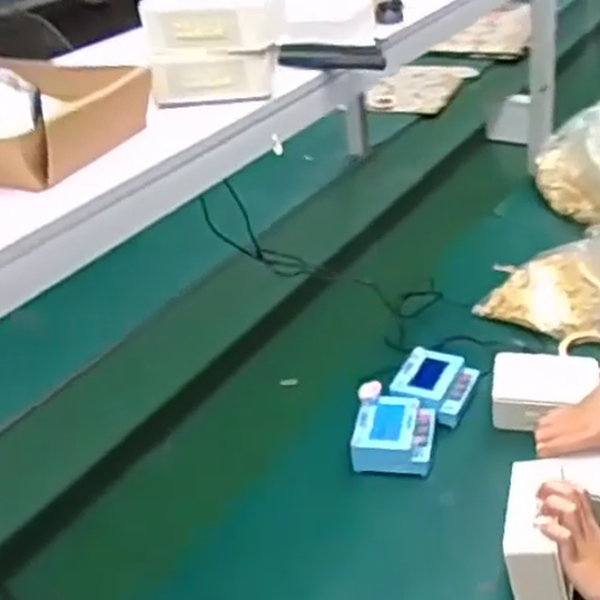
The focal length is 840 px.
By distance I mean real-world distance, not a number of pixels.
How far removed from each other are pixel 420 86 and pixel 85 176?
1.585 meters

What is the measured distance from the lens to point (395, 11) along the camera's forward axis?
1199 millimetres

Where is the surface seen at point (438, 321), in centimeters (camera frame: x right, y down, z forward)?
(21.6, 3.3, 129.5)

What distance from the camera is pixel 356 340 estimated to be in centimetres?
132.8

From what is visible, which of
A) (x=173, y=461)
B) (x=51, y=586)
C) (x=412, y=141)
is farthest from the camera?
(x=412, y=141)

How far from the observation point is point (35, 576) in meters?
0.931

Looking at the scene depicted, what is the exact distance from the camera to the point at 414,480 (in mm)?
1031

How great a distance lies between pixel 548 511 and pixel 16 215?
1.877 ft

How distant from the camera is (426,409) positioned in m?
1.087

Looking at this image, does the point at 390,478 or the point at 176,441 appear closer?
the point at 390,478

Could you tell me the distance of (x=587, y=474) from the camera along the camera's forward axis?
0.919m

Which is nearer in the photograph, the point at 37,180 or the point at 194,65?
the point at 37,180

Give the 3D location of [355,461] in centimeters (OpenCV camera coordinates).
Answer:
(7.1, 20.3, 105.3)

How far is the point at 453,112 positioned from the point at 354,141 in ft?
1.244

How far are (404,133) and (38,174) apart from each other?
1402 mm

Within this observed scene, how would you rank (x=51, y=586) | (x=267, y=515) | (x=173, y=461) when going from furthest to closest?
(x=173, y=461)
(x=267, y=515)
(x=51, y=586)

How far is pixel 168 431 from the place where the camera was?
1.244m

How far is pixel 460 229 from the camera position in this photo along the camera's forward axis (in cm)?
156.0

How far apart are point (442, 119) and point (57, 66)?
1340 millimetres

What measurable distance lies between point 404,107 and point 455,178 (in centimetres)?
44.9

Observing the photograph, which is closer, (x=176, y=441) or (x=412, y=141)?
(x=176, y=441)

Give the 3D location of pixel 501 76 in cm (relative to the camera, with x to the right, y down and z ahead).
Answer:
(61.0, -67.8, 248.1)

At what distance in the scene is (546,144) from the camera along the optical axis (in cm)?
165.4
